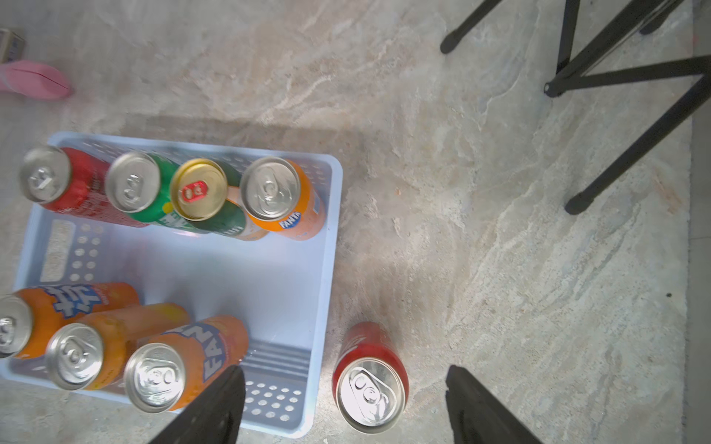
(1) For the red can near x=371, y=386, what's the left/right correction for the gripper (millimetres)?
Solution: Taken left-right from the claw, the red can near x=371, y=386 is located 21 mm to the right.
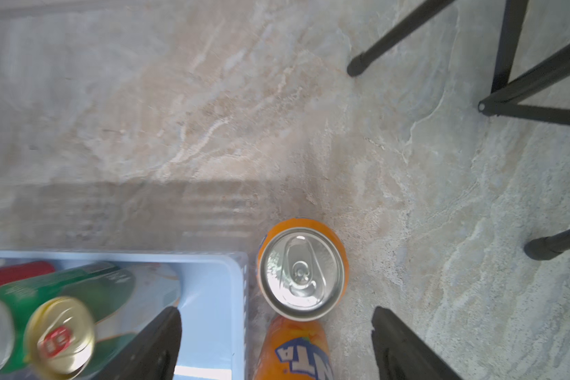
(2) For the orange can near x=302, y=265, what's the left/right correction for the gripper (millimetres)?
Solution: Taken left-right from the claw, the orange can near x=302, y=265 is located 17 mm to the right.
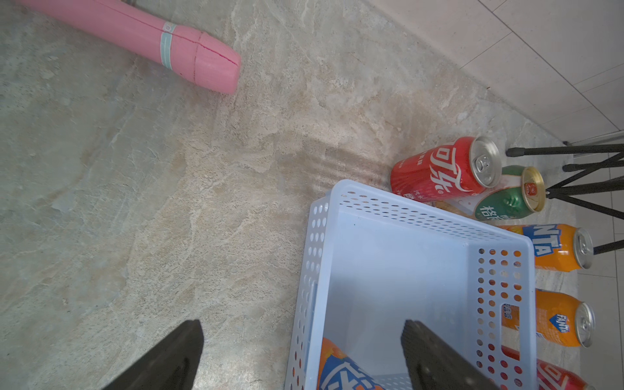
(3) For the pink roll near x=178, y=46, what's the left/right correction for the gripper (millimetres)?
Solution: Taken left-right from the claw, the pink roll near x=178, y=46 is located 112 mm to the left.
